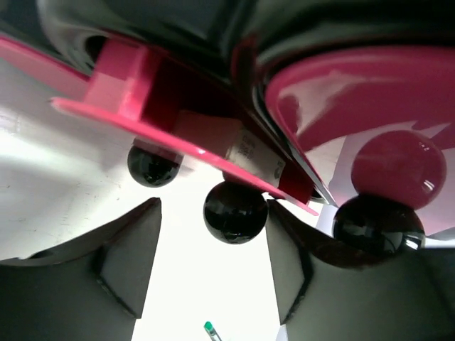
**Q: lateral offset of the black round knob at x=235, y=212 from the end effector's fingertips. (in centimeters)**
right by 1.1 cm

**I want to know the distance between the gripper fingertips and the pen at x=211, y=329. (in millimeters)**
300 mm

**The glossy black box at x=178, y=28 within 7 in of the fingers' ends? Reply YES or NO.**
YES

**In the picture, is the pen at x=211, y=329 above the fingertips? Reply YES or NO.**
NO

